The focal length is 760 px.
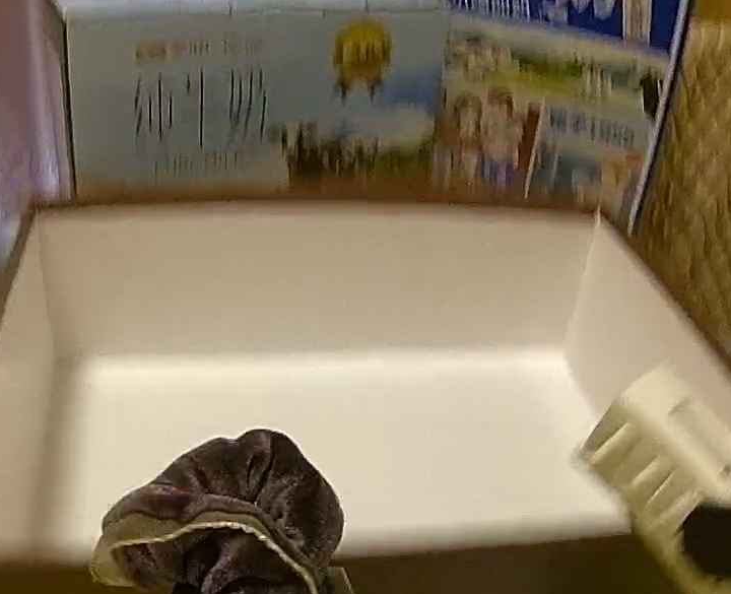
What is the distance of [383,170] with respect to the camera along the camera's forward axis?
1.883 ft

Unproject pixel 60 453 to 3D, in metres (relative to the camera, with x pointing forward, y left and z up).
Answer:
(0.380, 0.165, -0.083)

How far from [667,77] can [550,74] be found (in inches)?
3.85

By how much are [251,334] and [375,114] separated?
19.4 cm

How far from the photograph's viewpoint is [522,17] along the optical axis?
1.868 ft

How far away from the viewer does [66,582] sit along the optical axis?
0.198 metres

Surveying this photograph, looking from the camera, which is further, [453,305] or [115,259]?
[453,305]

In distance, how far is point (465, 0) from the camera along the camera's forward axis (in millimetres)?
570

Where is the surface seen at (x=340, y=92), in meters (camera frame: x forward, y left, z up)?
(0.520, 0.015, 0.144)

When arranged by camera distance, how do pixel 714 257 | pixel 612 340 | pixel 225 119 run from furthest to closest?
pixel 714 257
pixel 225 119
pixel 612 340

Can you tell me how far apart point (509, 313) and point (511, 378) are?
0.139 feet

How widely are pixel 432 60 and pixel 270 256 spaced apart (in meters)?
0.214

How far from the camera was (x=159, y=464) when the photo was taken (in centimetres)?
38.6

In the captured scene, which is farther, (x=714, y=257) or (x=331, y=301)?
(x=714, y=257)

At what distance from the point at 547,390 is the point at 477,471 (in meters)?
0.097

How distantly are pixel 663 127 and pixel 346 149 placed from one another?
269 mm

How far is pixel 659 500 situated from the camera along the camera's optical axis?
0.575ft

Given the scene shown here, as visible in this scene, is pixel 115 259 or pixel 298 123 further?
pixel 298 123

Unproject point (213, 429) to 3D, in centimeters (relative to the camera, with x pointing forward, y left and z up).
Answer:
(41.4, 8.5, -7.3)

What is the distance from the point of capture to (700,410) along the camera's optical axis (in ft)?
0.593

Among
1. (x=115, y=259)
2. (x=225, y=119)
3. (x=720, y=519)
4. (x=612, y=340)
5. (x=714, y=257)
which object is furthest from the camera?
(x=714, y=257)

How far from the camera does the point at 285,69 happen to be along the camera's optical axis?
49.1 centimetres

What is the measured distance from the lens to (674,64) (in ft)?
1.847
